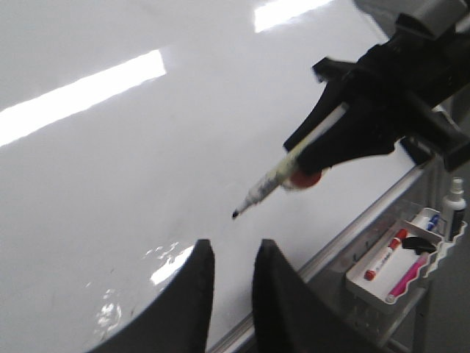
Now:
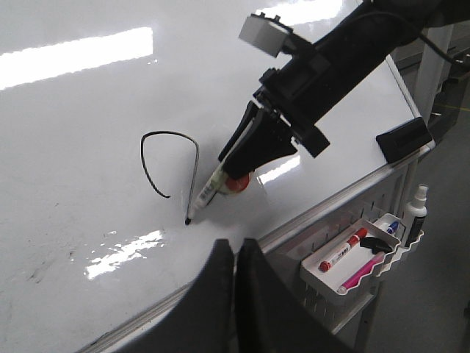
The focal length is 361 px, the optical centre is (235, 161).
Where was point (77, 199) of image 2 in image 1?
[129, 263]
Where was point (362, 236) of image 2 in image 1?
[403, 237]
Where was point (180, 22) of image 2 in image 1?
[193, 74]
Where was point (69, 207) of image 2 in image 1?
[123, 272]
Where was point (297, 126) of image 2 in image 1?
moved
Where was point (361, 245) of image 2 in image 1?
[404, 247]
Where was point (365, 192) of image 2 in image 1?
[398, 199]
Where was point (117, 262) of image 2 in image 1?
hidden
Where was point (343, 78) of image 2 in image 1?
moved
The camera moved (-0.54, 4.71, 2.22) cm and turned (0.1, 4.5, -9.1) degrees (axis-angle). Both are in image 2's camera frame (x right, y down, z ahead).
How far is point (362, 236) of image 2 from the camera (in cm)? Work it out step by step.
Same point in image 1: (403, 237)
Lens distortion: small
With the camera's turn undone = (403, 237) rotated by (-0.1, -4.5, 9.1) degrees = (356, 258)
Shift in y = 258 − 236 = 22 px
Pixels from centre = 258 − 161 = 97 px
Depth = (focal length × move down − pixels from centre × move ahead) ÷ shift = (361 × 4.71 − 97 × 2.22) ÷ 22 = (1700.31 − 215.34) ÷ 22 = 1484.97 ÷ 22 = 67.5 cm
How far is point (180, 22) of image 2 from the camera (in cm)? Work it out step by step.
Same point in image 1: (193, 74)
Lens distortion: small
With the camera's turn undone = (193, 74) rotated by (-0.1, -4.5, 9.1) degrees = (179, 66)
Shift in y = 66 − 22 = 44 px
Pixels from centre = 66 − 161 = -95 px
Depth = (focal length × move down − pixels from centre × move ahead) ÷ shift = (361 × 4.71 − (-95) × 2.22) ÷ 44 = (1700.31 − (-210.9)) ÷ 44 = 1911.21 ÷ 44 = 43.4 cm
